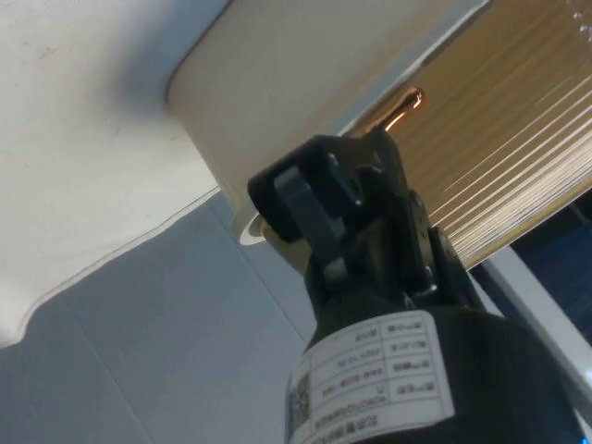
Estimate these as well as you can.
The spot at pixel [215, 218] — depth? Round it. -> about 141 cm
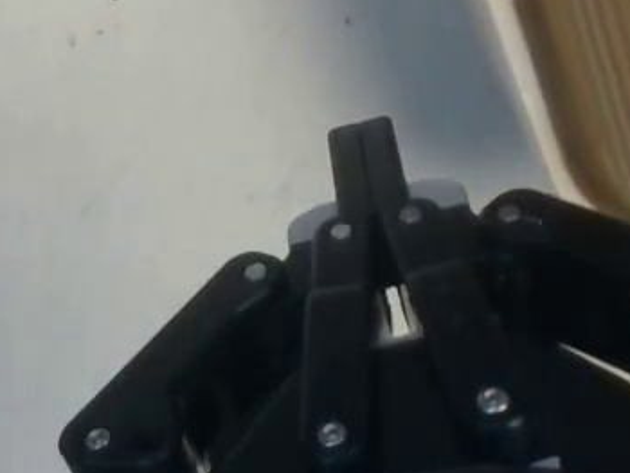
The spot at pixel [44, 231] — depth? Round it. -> about 55 cm
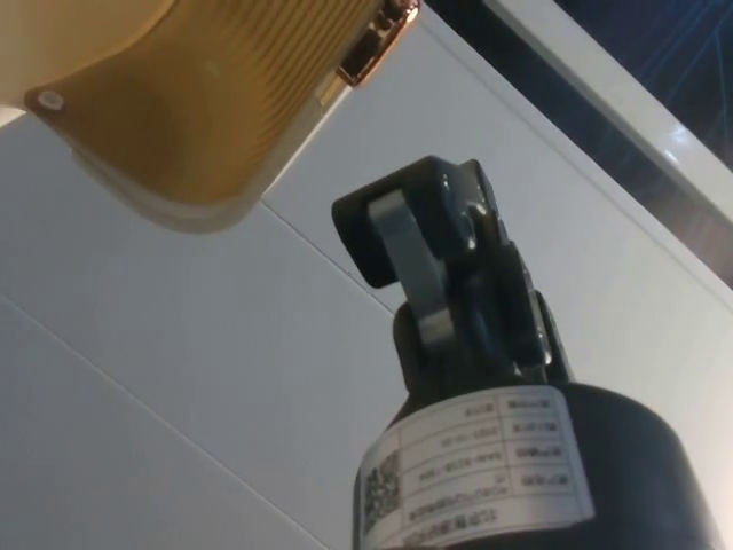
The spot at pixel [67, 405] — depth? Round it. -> about 127 cm
